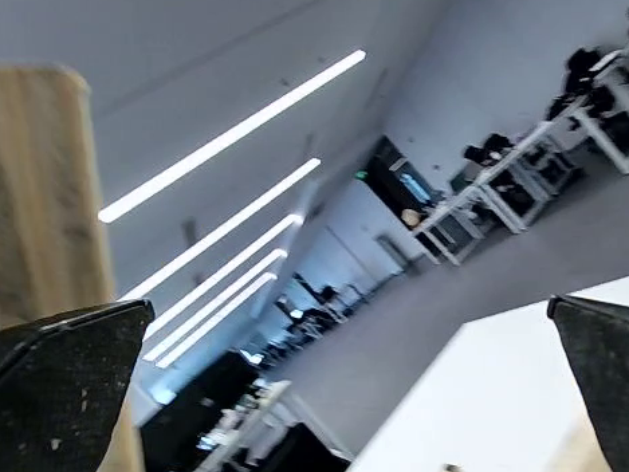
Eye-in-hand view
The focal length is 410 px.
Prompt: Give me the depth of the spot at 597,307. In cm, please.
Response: Around 7.6 cm.

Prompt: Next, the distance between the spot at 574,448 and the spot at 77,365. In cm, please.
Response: About 34.9 cm apart.

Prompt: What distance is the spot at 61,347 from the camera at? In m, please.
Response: Roughly 0.071 m.

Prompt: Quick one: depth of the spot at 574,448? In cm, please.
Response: The depth is 28.2 cm.

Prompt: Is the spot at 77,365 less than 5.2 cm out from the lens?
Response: No.

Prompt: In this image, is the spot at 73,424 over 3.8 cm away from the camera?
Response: Yes.

